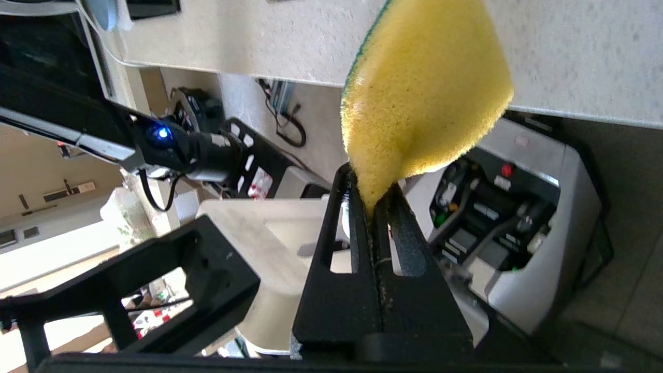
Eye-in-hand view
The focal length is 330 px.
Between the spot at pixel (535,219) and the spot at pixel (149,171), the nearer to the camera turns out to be the spot at pixel (149,171).
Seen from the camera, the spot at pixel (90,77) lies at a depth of 119.9 centimetres.
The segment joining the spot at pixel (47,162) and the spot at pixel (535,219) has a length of 350.9 centimetres.
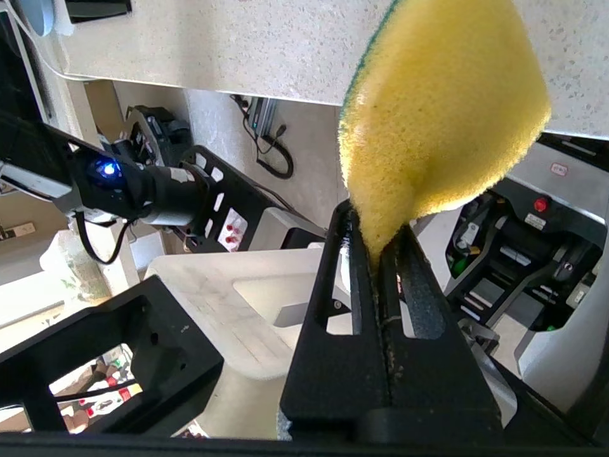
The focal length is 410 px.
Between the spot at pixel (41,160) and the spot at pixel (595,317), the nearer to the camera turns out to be the spot at pixel (41,160).
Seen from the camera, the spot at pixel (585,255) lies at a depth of 89.8 centimetres.
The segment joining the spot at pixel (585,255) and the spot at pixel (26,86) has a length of 156.6 centimetres.
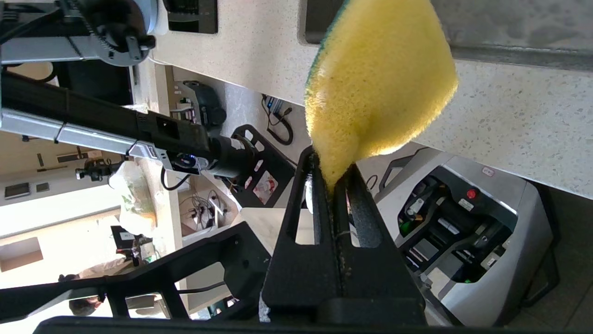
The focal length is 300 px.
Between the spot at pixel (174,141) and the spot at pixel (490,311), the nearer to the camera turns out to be the spot at pixel (174,141).
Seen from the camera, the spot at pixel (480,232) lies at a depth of 95.8 centimetres.
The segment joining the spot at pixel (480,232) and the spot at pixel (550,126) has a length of 82.4 centimetres.
